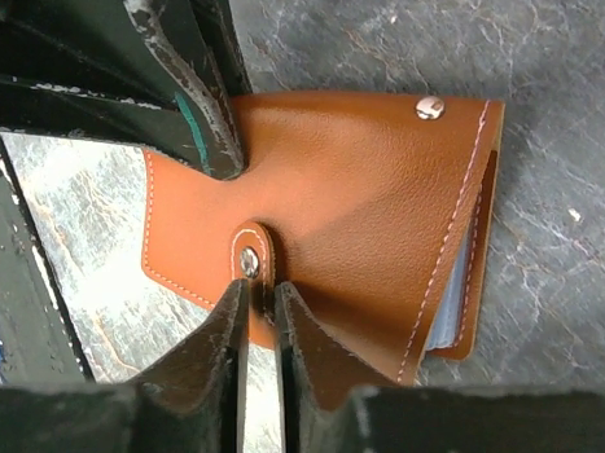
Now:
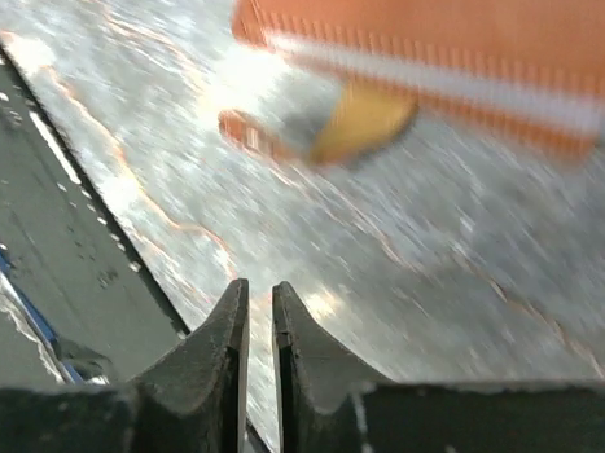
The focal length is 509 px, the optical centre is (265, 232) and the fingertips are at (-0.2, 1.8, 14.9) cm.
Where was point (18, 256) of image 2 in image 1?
[9, 354]
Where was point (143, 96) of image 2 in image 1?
[109, 256]
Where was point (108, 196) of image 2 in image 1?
[77, 325]
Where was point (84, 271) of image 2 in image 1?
[53, 380]
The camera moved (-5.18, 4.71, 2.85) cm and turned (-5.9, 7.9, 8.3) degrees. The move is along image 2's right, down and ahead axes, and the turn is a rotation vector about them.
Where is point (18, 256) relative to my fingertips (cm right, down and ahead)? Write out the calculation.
Match in image 1: (9, 354)
Lens distortion: small
Without the rotation = (9, 354) rotated by (5.9, -7.9, -8.3) degrees = (-60, 350)
Parallax in y = 350 − 256 = 94 px
Pixels from centre = 350 − 232 = 118 px
Depth = (focal length × move down − pixels from centre × move ahead) ÷ parallax = (509 × 4.71 − 118 × 2.85) ÷ 94 = (2397.39 − 336.3) ÷ 94 = 2061.09 ÷ 94 = 21.9 cm
Right of the camera = (x − centre x) × depth ÷ focal length = (18 − 265) × 21.9 ÷ 509 = -10.6 cm
Down from the camera = (y − centre y) × depth ÷ focal length = (256 − 232) × 21.9 ÷ 509 = 1.0 cm
From the fingertips = (right, down, depth) − fingertips = (-10.6, 1.0, 21.9) − (-0.2, 1.8, 14.9) = (-10.4, -0.8, 7.0) cm
Between the fingers? no
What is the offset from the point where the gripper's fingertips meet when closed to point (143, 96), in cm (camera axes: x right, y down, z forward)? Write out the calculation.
Match in image 1: (109, 256)
Lens distortion: small
Without the rotation = (109, 256) rotated by (5.9, -7.9, -8.3) degrees = (31, 232)
Parallax in y = 232 − 96 = 136 px
Pixels from centre = 232 − 232 = 0 px
Depth = (focal length × move down − pixels from centre × move ahead) ÷ parallax = (509 × 4.71 − 0 × 2.85) ÷ 136 = (2397.39 − 0) ÷ 136 = 2397.39 ÷ 136 = 17.6 cm
Right of the camera = (x − centre x) × depth ÷ focal length = (143 − 265) × 17.6 ÷ 509 = -4.2 cm
Down from the camera = (y − centre y) × depth ÷ focal length = (96 − 232) × 17.6 ÷ 509 = -4.7 cm
From the fingertips = (right, down, depth) − fingertips = (-4.2, -4.7, 17.6) − (-0.2, 1.8, 14.9) = (-4.0, -6.5, 2.7) cm
Between the fingers? no
